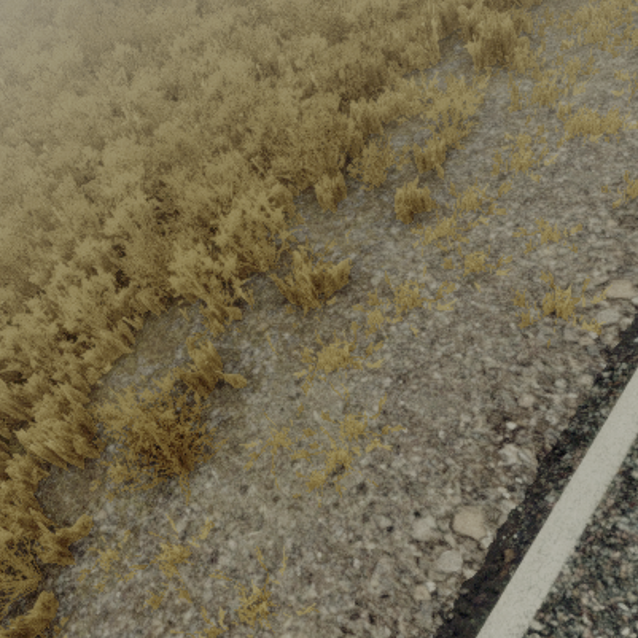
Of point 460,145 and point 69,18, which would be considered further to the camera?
point 69,18

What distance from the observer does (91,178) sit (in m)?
7.52

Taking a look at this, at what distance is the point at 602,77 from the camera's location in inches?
212

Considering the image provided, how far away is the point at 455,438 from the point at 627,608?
49.0 inches

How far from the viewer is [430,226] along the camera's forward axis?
4611mm

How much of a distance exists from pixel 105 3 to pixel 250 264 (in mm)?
10130

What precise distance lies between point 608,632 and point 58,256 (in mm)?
6008

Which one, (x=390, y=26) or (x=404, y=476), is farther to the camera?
(x=390, y=26)

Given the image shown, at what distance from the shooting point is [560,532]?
2.69 metres

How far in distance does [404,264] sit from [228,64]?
171 inches

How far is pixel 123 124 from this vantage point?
24.7 feet

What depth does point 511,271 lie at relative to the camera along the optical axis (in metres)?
4.13

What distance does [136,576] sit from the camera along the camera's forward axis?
3.22 m

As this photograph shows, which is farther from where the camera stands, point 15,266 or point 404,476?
point 15,266

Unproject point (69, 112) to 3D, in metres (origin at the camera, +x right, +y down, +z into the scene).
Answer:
(-4.07, -3.30, 8.30)

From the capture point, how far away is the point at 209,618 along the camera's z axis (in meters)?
2.94

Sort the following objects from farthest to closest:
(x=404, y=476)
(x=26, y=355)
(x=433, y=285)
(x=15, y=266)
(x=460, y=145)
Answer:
1. (x=15, y=266)
2. (x=460, y=145)
3. (x=26, y=355)
4. (x=433, y=285)
5. (x=404, y=476)

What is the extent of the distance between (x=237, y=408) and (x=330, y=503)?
111 centimetres

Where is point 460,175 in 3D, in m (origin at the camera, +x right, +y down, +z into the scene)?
(1.29, -1.30, 5.02)

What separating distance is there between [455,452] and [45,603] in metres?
2.90

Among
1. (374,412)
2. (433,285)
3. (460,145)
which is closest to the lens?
(374,412)

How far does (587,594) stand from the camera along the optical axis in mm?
2471

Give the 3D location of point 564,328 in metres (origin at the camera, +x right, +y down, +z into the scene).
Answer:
(1.67, 0.09, 3.67)
